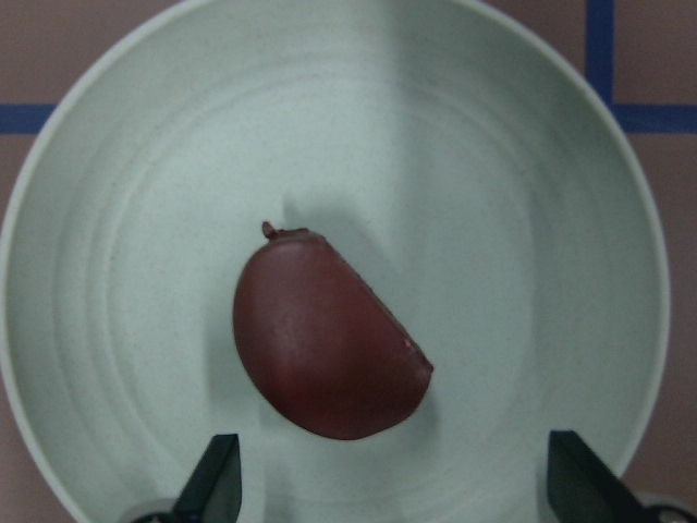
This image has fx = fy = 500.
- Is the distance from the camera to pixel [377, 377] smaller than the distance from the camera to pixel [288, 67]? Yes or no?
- Yes
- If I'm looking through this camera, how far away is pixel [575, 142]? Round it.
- 15 centimetres
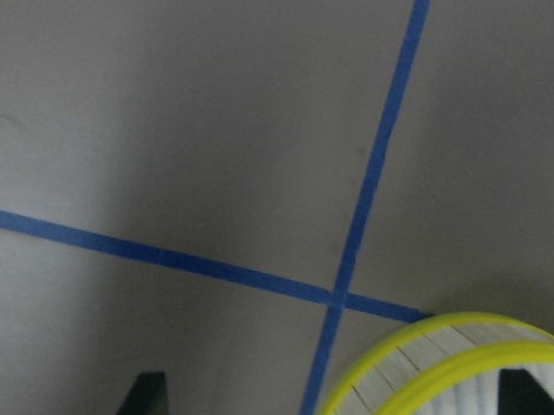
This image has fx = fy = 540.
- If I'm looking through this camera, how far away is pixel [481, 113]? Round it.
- 34 centimetres
